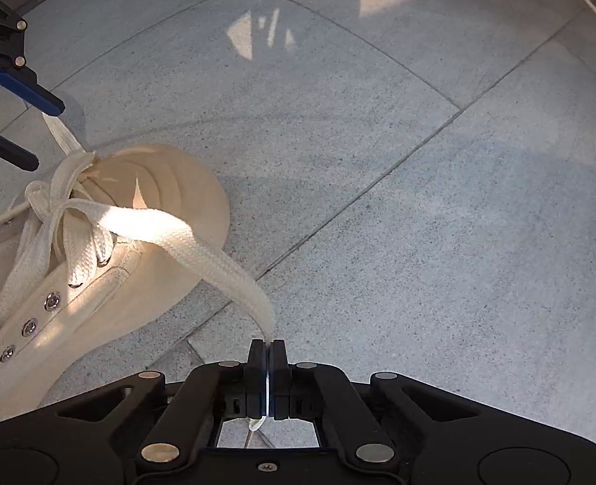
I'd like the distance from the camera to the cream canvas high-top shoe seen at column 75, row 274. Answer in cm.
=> 14.2 cm.
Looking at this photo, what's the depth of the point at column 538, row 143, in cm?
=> 28.1 cm.
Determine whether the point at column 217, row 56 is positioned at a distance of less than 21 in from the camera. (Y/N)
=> Y.
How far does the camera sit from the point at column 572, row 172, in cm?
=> 27.1 cm.
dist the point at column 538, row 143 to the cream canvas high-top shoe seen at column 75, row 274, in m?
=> 0.372 m.
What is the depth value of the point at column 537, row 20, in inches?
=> 15.2 in.
